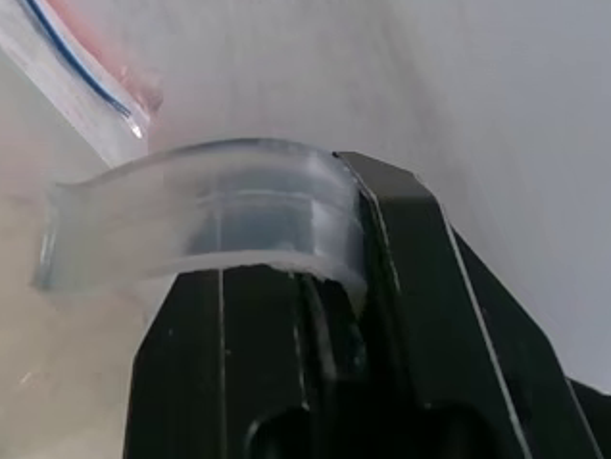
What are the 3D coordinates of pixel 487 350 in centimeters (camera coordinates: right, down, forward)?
(1.5, 1.0, 6.5)

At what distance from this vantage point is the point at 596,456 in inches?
2.63

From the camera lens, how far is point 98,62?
0.649 metres

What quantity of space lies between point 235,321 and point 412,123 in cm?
70.3

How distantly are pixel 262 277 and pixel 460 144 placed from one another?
73.3cm

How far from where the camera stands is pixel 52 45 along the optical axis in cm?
53.9

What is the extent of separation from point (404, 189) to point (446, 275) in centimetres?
1.2

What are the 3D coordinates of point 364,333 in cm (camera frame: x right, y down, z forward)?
(0.5, 0.9, 6.7)

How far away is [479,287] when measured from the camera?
7.0 centimetres

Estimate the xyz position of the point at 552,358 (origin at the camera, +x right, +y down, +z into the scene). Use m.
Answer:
(0.021, 0.011, 0.068)

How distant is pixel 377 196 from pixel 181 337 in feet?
0.078

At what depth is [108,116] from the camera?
1.989 ft

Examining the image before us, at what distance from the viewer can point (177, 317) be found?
0.065 metres

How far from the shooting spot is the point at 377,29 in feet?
2.197

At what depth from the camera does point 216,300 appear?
0.214ft

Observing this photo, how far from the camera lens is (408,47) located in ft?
2.257
